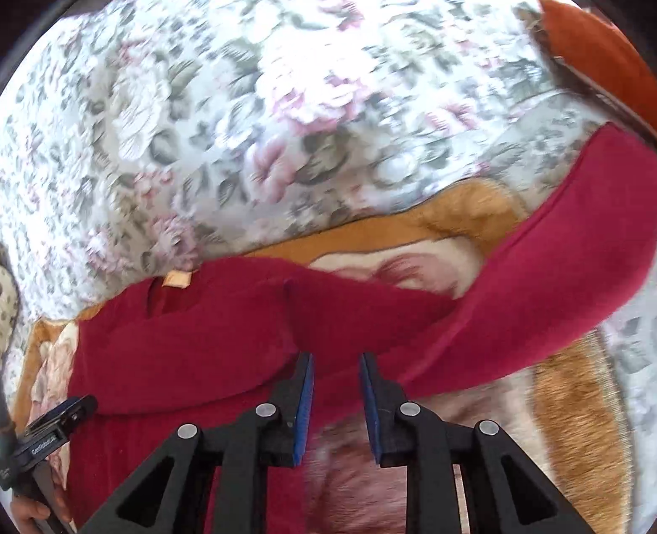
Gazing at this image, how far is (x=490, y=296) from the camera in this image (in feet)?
0.456

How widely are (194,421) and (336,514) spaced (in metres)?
0.130

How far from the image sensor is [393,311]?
0.583ft

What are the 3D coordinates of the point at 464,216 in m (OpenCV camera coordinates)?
(0.129, -0.051, 0.221)

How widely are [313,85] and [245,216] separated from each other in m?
0.163

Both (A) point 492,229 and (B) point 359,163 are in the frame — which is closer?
(A) point 492,229

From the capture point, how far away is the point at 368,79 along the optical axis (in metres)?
0.209

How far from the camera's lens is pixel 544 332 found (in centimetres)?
11.8

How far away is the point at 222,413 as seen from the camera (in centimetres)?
16.0

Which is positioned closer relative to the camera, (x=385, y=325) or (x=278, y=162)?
(x=385, y=325)

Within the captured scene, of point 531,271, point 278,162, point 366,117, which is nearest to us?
point 531,271

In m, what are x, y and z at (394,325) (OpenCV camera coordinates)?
(0.045, 0.039, 0.168)

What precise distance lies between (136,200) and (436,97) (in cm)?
36.6

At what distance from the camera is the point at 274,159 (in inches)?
9.75

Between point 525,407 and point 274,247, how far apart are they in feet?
0.956

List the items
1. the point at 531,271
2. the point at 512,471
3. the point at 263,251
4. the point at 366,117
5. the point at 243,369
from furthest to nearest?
the point at 263,251, the point at 366,117, the point at 243,369, the point at 531,271, the point at 512,471

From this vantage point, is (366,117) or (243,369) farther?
(366,117)

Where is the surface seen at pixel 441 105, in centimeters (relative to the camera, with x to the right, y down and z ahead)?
(11.2, -16.8, 20.9)

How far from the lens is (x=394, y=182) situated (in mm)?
258

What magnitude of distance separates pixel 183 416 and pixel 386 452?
18.8 centimetres

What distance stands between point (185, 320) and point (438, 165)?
0.985 ft

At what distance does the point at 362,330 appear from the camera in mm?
175

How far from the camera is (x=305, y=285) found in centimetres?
21.9
